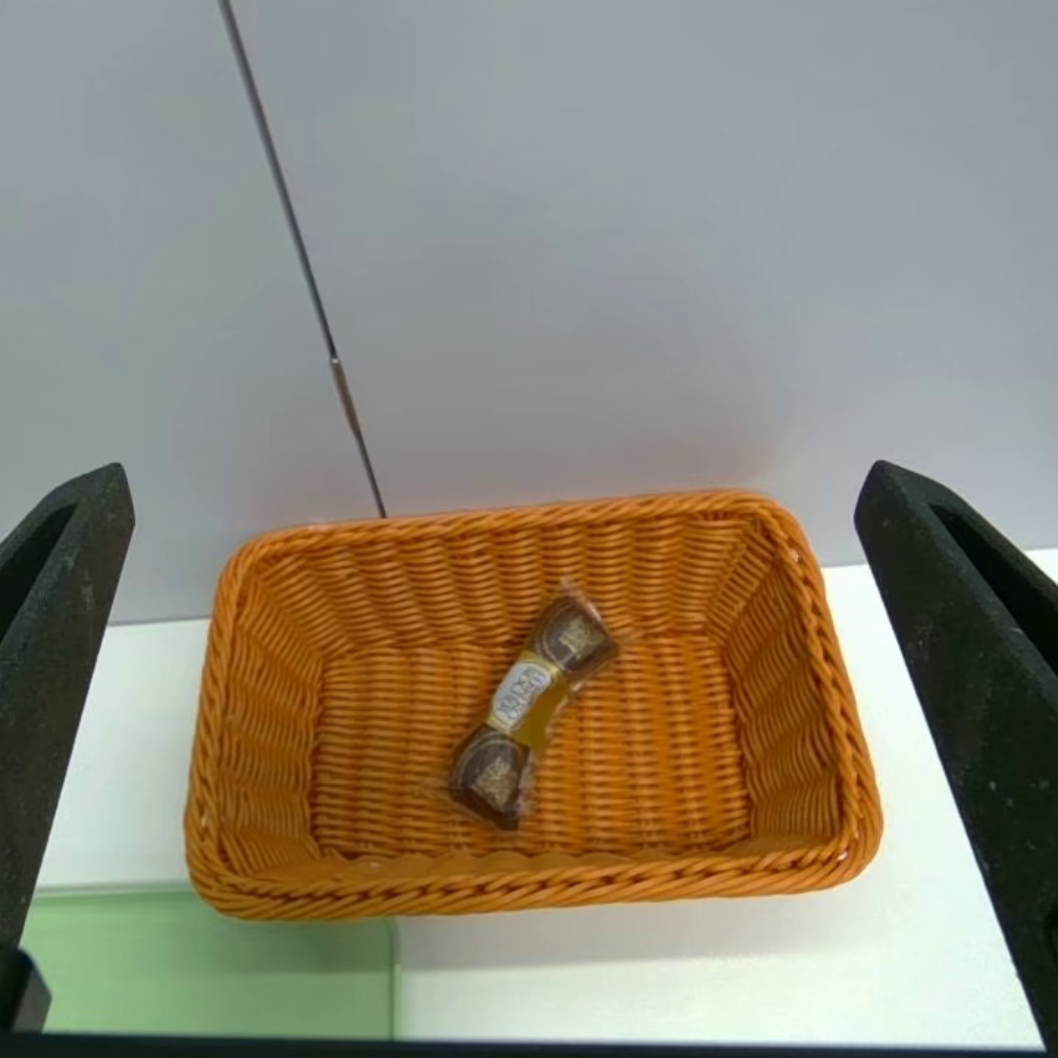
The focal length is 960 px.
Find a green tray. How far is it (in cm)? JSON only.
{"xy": [156, 967], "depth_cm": 47.5}
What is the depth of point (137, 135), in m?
0.332
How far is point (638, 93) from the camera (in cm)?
32.1
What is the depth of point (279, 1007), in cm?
45.6
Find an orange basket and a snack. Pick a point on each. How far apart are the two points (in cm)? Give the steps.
Orange basket: at (704, 795), depth ≈ 47.1 cm
Snack: at (567, 651), depth ≈ 47.9 cm
Offset across the image ≈ 9.7 cm
Depth offset = 47.9 - 47.1 = 0.8 cm
Total distance = √(offset across the image² + depth offset²) = √(9.7² + 0.8²) = 9.7 cm
